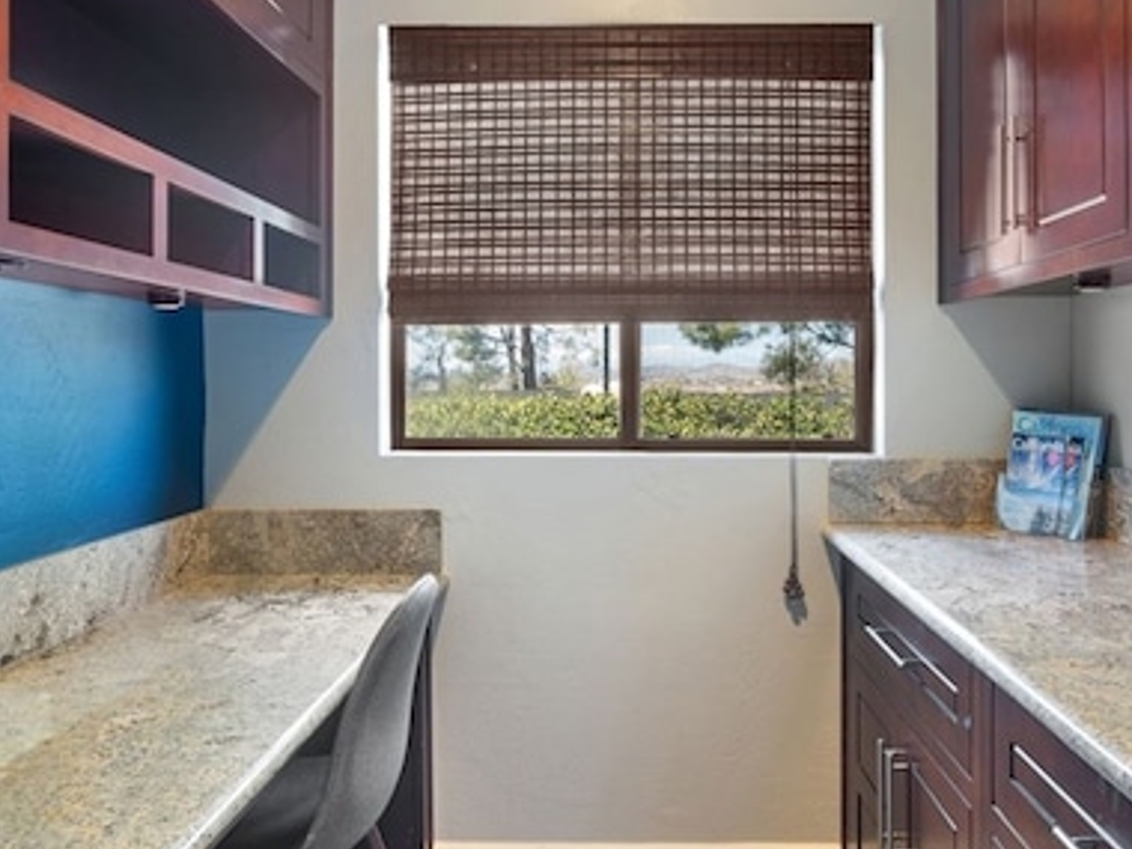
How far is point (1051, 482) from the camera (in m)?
2.04
